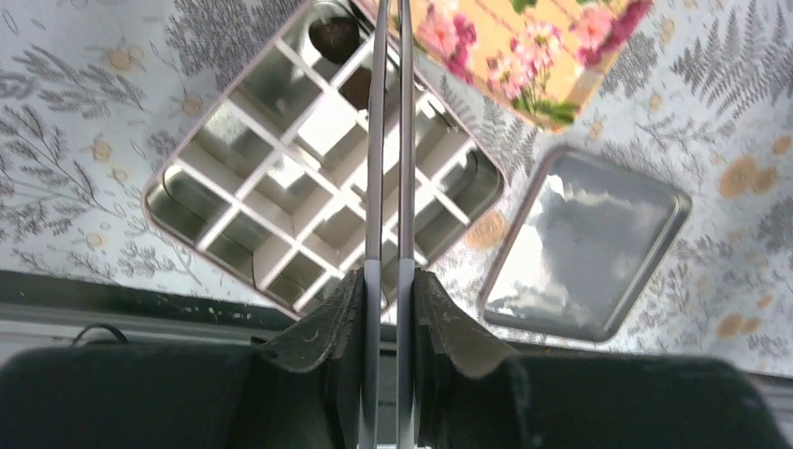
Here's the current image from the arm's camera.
1. Camera view: the floral tray at (x=529, y=49) left or right of the gripper?
right
2. How far apart are the jaw tips and the shallow silver tin tray at (x=601, y=217)?
12.8 inches
3. Tell me how much farther the gripper must advance to line up with the floral tray at (x=529, y=49).
8.9 inches
